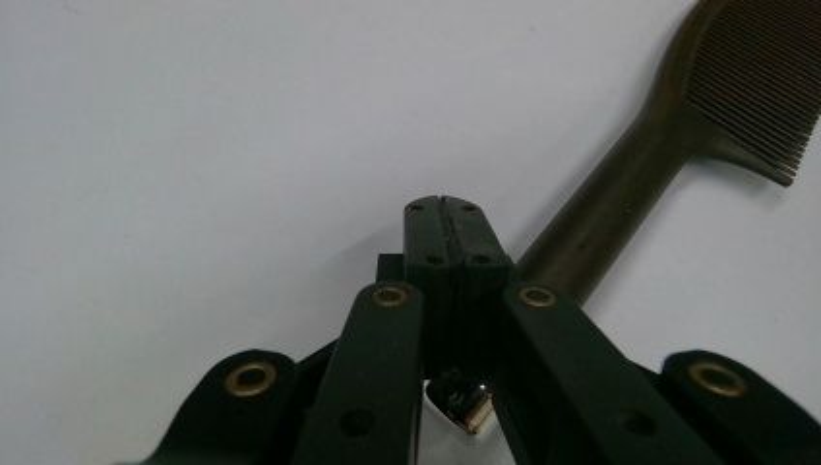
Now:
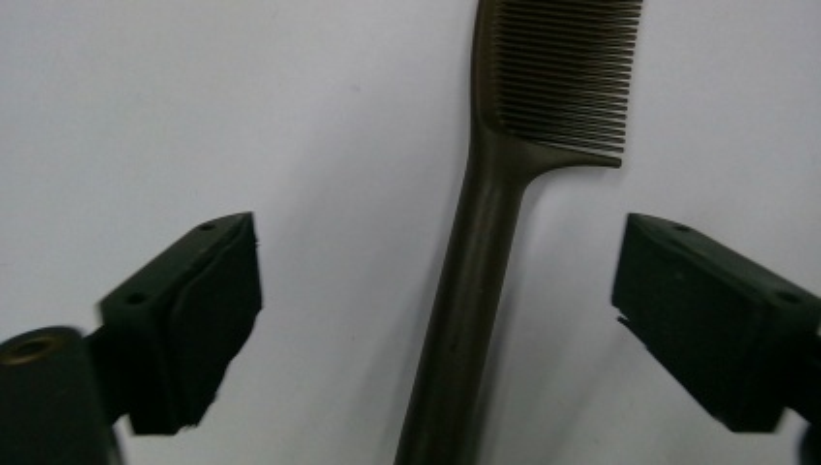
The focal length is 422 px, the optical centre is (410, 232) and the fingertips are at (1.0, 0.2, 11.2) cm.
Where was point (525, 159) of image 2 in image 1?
[700, 134]
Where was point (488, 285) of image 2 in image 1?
[625, 228]
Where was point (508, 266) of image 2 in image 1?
[643, 224]
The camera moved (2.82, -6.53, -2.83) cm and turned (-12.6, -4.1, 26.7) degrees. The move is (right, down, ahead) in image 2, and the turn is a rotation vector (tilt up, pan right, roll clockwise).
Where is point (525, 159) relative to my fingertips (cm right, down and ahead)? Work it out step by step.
Same point in image 1: (700, 134)
Lens distortion: small
With the camera's turn undone = (700, 134) rotated by (12.6, 4.1, -26.7) degrees = (672, -131)
Parallax in y = -131 - 159 = -290 px
Pixels from centre = -131 - 232 = -363 px
Depth = (focal length × move down - pixels from centre × move ahead) / parallax = (422 × (-6.53) - (-363) × (-2.83)) / (-290) = (-2755.66 - 1027.29) / (-290) = -3782.95 / (-290) = 13.0 cm
Right of the camera = (x - centre x) × depth / focal length = (525 - 410) × 13.0 / 422 = 3.5 cm
Down from the camera = (y - centre y) × depth / focal length = (159 - 232) × 13.0 / 422 = -2.2 cm
From the fingertips = (right, down, depth) - fingertips = (3.5, -2.2, 13.0) - (1.0, 0.2, 11.2) = (2.5, -2.4, 1.8) cm
Would the fingertips close on that exact spot? no
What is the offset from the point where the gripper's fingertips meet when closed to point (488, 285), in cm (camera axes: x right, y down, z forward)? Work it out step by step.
Same point in image 1: (625, 228)
Lens distortion: small
With the camera's turn undone = (625, 228) rotated by (12.6, 4.1, -26.7) degrees = (627, 20)
Parallax in y = 20 - 285 = -265 px
Pixels from centre = 20 - 232 = -212 px
Depth = (focal length × move down - pixels from centre × move ahead) / parallax = (422 × (-6.53) - (-212) × (-2.83)) / (-265) = (-2755.66 - 599.96) / (-265) = -3355.62 / (-265) = 12.7 cm
Right of the camera = (x - centre x) × depth / focal length = (488 - 410) × 12.7 / 422 = 2.3 cm
Down from the camera = (y - centre y) × depth / focal length = (285 - 232) × 12.7 / 422 = 1.6 cm
From the fingertips = (right, down, depth) - fingertips = (2.3, 1.6, 12.7) - (1.0, 0.2, 11.2) = (1.3, 1.4, 1.5) cm
Would the fingertips close on that exact spot? no
